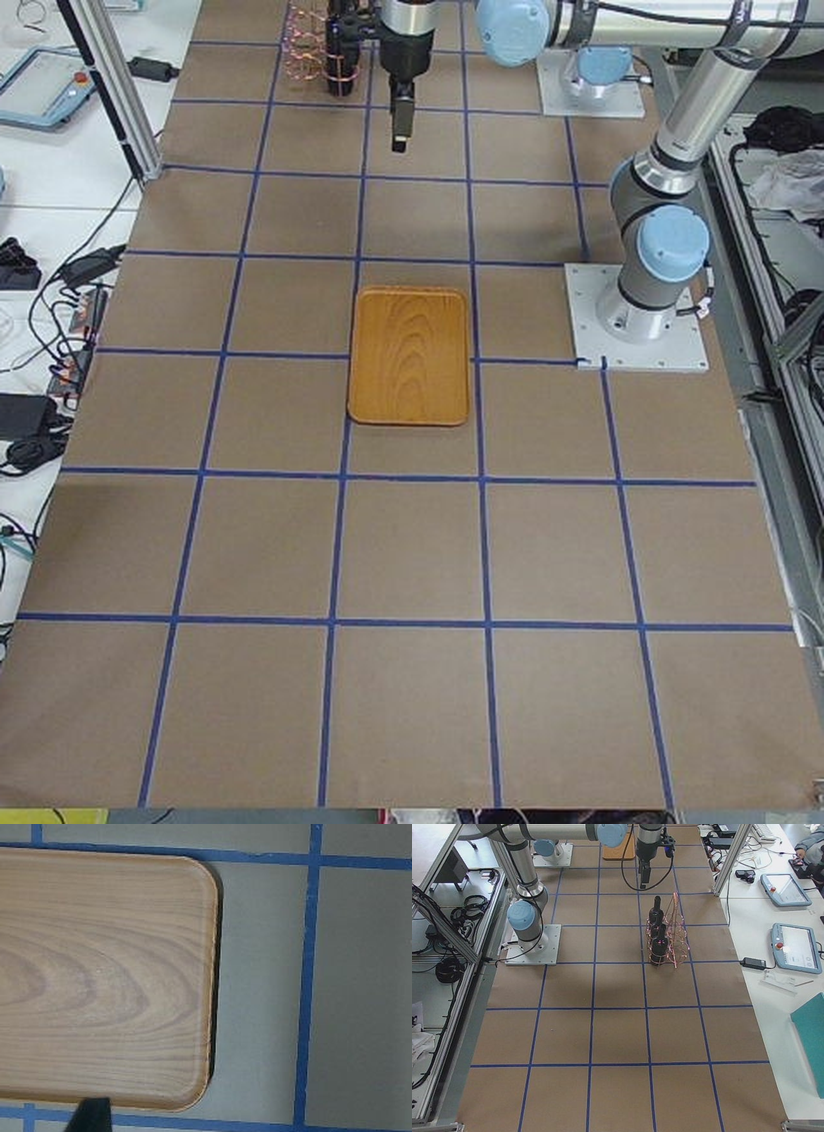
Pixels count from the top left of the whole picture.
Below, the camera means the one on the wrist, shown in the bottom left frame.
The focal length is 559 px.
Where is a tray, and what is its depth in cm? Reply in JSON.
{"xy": [39, 976], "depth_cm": 49.9}
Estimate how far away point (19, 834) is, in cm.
49.3
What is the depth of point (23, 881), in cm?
49.5
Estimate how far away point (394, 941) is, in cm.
48.8
